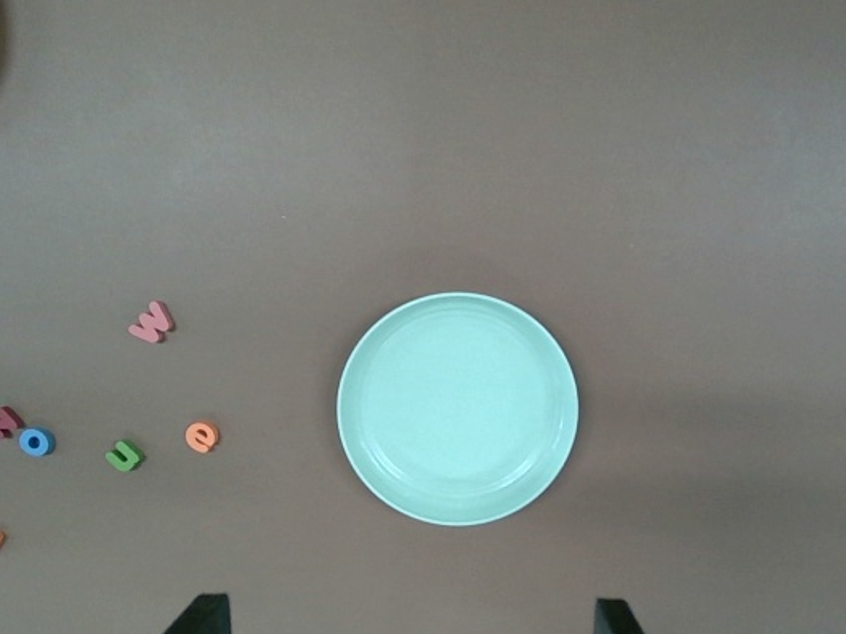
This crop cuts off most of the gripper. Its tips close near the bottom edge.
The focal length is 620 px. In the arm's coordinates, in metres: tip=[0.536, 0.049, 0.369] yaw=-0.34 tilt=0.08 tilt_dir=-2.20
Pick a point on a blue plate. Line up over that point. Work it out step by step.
Blue plate: at (457, 393)
Going straight down, the gripper lands at: (451, 374)
Offset right in the picture ≈ 0.005 m
Offset up in the picture ≈ -0.016 m
Picture right, in the arm's axes = (cos(yaw), sin(yaw)) = (cos(-0.34), sin(-0.34)) = (0.943, -0.333)
Picture up, in the arm's axes = (-sin(yaw), cos(yaw)) = (0.333, 0.943)
Move = offset right × picture right + offset up × picture up = 0.005 × (0.943, -0.333) + (-0.016) × (0.333, 0.943) = (-0.001, -0.017) m
New position = tip + move = (0.536, 0.049) + (-0.001, -0.017) = (0.535, 0.032) m
Distance to move = √((-0.001)² + (-0.017)²) = 0.017 m
Lined up to begin with (within 0.02 m)? 0.017 < 0.02, so yes
